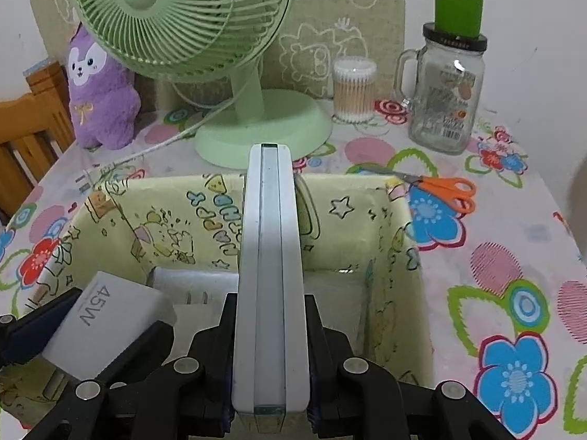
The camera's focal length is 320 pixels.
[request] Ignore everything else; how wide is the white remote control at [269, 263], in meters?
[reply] roughly 0.020 m
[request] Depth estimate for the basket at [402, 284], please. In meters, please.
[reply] roughly 0.129 m
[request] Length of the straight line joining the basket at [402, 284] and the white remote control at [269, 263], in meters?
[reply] roughly 0.065 m
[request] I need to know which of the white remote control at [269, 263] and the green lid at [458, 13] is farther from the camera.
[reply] the green lid
